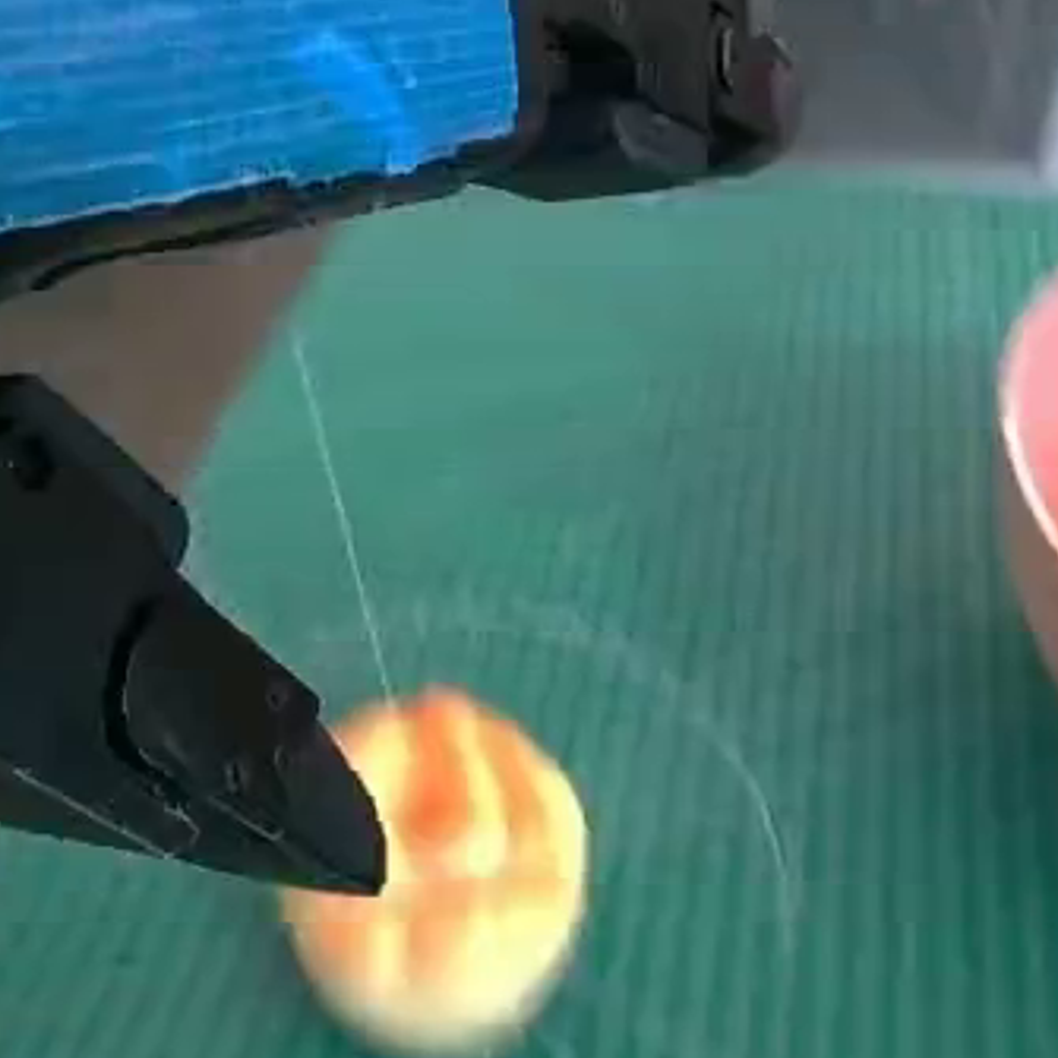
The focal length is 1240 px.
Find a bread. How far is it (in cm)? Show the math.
Location: (443, 964)
Edge pixels: (389, 1051), (492, 716)
Size in the image = √((492 - 389)² + (1051 - 716)²) = 350 px
Physical size ≈ 7.6 cm
Depth = focal length · physical size / size in the image = 1240 · 7.6 / 350 = 26.9 cm
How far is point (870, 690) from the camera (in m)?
0.35
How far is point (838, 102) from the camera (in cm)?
154.1
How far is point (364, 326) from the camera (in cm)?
48.8
